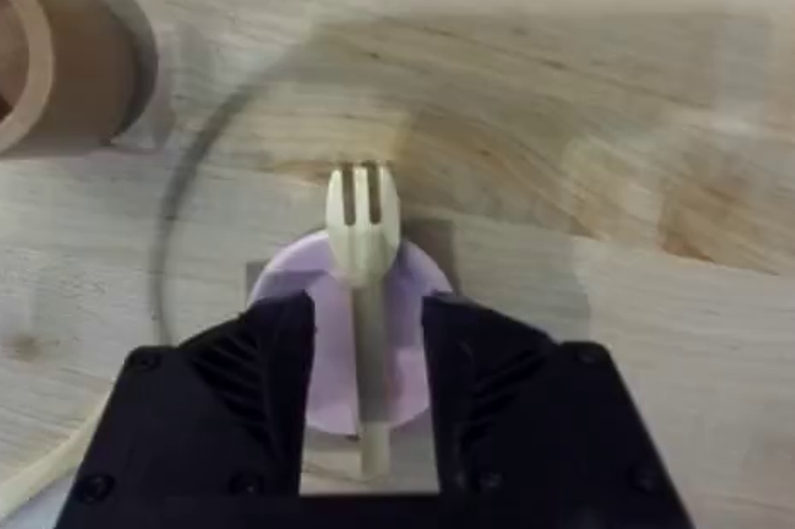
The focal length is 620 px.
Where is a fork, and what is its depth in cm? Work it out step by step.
Location: (361, 193)
Opposite edges: (362, 164), (362, 475)
Size in the image = 475 - 164 = 311 px
Physical size ≈ 11.5 cm
Distance from the camera = focal length · physical size / size in the image = 620 · 11.5 / 311 = 22.9 cm
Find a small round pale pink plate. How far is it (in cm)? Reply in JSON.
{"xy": [300, 269], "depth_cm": 22.5}
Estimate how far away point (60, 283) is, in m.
0.237
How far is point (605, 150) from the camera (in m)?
0.222
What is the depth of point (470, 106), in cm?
22.0
